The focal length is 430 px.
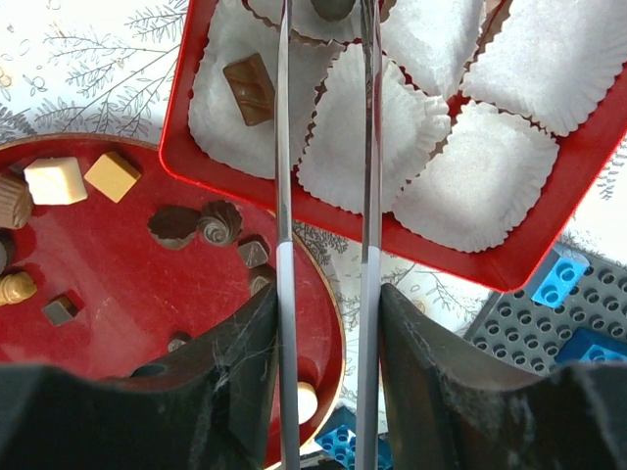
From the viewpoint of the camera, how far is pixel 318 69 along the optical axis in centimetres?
22.4

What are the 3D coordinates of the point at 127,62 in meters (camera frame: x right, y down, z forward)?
(-0.106, -0.099, 0.246)

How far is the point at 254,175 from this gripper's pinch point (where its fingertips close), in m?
0.119

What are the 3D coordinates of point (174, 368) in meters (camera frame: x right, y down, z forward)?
(-0.025, 0.024, 0.076)

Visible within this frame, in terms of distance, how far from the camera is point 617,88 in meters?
0.200

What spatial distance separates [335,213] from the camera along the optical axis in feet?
0.794

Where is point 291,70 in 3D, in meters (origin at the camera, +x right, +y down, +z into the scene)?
(-0.012, -0.089, 0.231)

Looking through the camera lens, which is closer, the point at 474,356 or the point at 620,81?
the point at 474,356

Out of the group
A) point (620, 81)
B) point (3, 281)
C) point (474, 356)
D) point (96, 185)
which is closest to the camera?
point (474, 356)

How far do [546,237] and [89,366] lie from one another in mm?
336

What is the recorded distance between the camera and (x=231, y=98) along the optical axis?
23.9cm

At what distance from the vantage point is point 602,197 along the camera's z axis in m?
0.259

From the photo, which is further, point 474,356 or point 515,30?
point 515,30

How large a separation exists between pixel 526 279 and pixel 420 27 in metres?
0.144

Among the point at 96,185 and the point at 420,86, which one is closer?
the point at 420,86

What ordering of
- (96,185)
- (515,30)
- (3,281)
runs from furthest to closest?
(3,281), (96,185), (515,30)

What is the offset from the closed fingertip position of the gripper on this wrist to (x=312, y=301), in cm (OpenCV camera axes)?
(-0.6, 2.7, 15.2)

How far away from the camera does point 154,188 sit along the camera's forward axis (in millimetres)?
272

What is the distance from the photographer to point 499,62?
22.8 cm

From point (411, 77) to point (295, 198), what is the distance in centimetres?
9.1

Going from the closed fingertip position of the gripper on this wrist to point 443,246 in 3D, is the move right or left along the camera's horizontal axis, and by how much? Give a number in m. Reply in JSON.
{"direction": "right", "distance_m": 0.074}

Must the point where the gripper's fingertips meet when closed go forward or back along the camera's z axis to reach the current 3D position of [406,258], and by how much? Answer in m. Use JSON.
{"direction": "forward", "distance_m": 0.068}

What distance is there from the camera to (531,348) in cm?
29.6

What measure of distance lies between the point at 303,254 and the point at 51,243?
0.173m

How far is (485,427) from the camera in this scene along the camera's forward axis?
49mm

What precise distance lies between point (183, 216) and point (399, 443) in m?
0.209

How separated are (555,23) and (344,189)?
14.3cm
